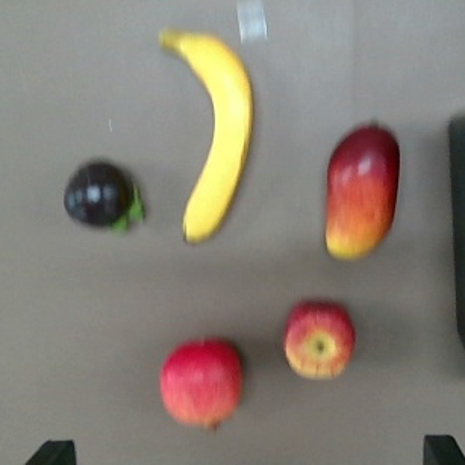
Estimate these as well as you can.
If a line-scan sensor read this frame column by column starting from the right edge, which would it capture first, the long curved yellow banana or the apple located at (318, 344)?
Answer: the apple
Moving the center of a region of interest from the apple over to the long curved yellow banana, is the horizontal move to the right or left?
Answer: left
